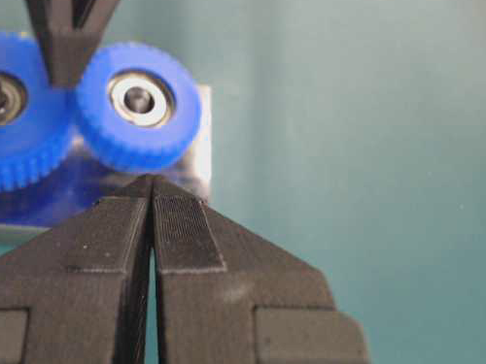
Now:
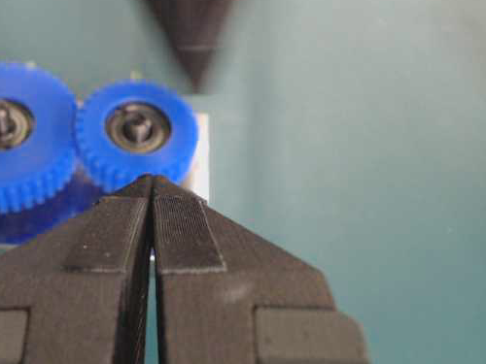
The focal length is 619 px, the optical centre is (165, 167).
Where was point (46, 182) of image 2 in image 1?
[41, 158]
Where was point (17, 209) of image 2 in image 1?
[10, 187]
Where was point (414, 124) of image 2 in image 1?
[422, 95]
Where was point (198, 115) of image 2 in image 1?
[200, 87]
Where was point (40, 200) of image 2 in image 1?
[35, 178]
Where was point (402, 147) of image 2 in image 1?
[410, 118]
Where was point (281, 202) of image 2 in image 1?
[285, 177]
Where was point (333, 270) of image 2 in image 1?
[340, 247]
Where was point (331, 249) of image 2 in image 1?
[338, 226]
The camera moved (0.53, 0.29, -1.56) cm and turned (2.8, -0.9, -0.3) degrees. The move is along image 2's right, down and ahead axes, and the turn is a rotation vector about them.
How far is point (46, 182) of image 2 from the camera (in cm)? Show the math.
Same point in image 1: (41, 158)
Lens distortion: small
Without the rotation = (41, 158) rotated by (-2.8, 0.9, 0.3) degrees = (51, 188)
Parallax in y = 188 - 182 = 6 px, too small to triangulate
Depth: about 29.9 cm
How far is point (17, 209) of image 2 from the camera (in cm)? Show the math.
Same point in image 1: (10, 187)
Lens distortion: small
Without the rotation = (10, 187) rotated by (-2.8, 0.9, 0.3) degrees = (20, 216)
Parallax in y = 216 - 209 = 7 px, too small to triangulate
Depth: about 30.1 cm
